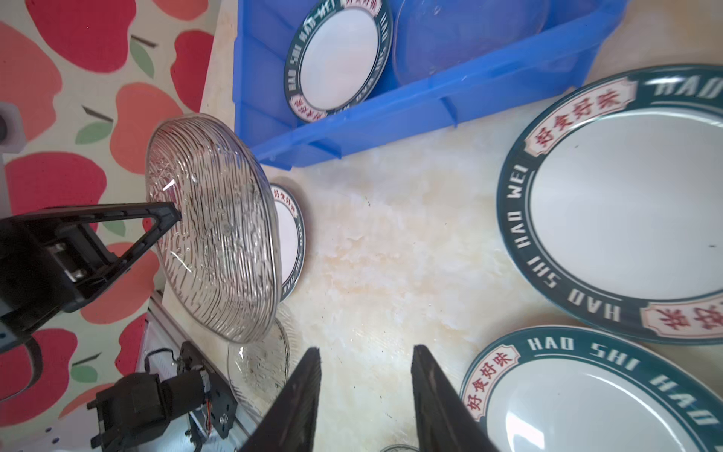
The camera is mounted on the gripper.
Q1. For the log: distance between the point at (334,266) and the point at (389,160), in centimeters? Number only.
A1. 14.9

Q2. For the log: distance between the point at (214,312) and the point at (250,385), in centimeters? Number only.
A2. 29.1

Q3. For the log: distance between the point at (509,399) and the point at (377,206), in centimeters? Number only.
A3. 21.7

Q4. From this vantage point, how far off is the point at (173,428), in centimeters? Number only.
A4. 52.5

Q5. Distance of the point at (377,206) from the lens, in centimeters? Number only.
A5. 31.4

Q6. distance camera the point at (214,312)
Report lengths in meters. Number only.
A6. 0.200

